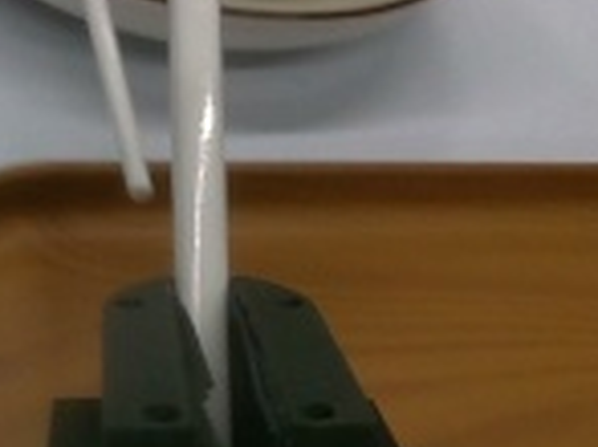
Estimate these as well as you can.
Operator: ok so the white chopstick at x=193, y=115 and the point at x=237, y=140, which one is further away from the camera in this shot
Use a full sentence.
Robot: As for the white chopstick at x=193, y=115 and the point at x=237, y=140, the farther away is the point at x=237, y=140.
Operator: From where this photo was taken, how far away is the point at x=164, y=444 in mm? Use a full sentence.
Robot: The distance from the camera to the point at x=164, y=444 comes out to 72 mm.
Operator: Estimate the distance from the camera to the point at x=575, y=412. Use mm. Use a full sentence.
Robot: The point at x=575, y=412 lies at roughly 197 mm from the camera.
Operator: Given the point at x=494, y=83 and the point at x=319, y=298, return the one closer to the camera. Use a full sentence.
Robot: Comparing the point at x=494, y=83 and the point at x=319, y=298, the smaller distance from the camera belongs to the point at x=319, y=298.
